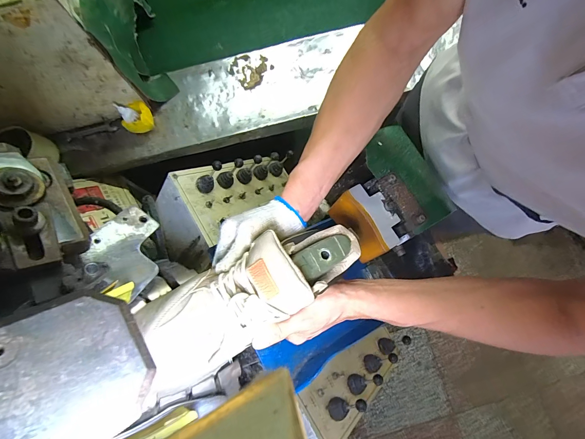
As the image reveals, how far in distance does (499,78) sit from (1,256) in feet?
1.445

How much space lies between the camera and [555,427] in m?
1.283

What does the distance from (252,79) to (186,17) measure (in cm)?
32.7

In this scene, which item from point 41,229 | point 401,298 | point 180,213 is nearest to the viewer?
point 41,229

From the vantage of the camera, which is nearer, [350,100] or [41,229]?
[41,229]

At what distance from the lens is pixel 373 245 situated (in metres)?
0.432

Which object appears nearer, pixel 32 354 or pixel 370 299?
pixel 32 354

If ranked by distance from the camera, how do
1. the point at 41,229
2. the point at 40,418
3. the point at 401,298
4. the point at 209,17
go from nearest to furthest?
the point at 40,418, the point at 41,229, the point at 401,298, the point at 209,17

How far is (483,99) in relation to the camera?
320 mm

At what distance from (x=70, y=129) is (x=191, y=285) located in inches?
28.36

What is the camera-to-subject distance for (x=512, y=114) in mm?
282

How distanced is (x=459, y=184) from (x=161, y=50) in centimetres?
89.9

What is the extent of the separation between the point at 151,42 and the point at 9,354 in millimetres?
1051

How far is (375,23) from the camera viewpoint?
36.0 centimetres

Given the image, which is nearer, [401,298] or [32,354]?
[32,354]

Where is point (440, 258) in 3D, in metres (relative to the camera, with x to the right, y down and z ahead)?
(0.317, 0.084, 0.649)

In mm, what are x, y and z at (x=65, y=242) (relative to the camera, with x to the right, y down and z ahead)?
(-213, 21, 285)

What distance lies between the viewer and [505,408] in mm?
1306

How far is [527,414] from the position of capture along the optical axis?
1295mm

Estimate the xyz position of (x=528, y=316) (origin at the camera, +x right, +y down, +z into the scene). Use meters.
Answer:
(0.250, 0.103, 0.321)

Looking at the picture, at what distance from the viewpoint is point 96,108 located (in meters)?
0.753

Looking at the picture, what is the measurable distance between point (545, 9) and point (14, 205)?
16.92 inches

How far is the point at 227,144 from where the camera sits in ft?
2.768
